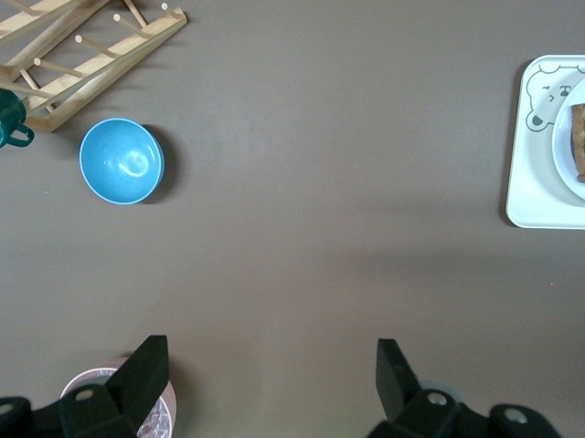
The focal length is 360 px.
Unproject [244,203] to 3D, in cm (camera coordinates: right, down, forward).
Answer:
(-8.6, -3.2, 60.0)

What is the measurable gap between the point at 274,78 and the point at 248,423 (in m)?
0.62

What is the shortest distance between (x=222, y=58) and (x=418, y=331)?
565 millimetres

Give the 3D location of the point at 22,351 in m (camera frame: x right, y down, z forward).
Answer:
(-0.519, 0.245, 0.668)

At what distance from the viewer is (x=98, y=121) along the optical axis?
1.940 feet

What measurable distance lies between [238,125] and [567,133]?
50.7cm

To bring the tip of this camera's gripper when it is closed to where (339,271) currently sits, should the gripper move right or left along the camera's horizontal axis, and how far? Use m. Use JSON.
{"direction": "right", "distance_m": 0.086}

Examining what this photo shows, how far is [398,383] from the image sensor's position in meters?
0.12

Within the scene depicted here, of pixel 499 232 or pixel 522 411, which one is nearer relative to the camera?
pixel 522 411

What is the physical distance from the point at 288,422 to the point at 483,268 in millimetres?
448

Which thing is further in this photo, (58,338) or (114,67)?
(58,338)

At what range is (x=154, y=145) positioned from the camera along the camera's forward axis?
0.56m

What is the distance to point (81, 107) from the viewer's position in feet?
1.93

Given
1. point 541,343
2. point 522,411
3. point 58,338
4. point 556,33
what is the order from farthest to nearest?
1. point 58,338
2. point 541,343
3. point 556,33
4. point 522,411

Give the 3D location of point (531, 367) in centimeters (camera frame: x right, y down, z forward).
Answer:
(41.5, 25.4, 61.7)

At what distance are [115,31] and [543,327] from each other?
0.87 m

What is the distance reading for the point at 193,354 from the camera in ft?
2.13

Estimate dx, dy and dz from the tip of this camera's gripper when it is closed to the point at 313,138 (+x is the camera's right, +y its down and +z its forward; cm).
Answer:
(3.9, -20.0, 41.2)

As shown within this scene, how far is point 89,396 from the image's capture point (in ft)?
0.34

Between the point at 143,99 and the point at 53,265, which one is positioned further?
the point at 53,265

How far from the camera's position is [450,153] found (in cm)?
57.0

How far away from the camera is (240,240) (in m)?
0.61

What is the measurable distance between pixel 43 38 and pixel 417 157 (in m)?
0.63

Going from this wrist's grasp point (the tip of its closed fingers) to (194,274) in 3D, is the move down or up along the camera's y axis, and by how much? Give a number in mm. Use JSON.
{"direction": "down", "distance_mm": 28}

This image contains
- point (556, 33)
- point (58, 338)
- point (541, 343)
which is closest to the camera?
point (556, 33)

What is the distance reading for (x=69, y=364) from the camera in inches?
26.23

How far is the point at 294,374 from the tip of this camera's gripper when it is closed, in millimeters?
525
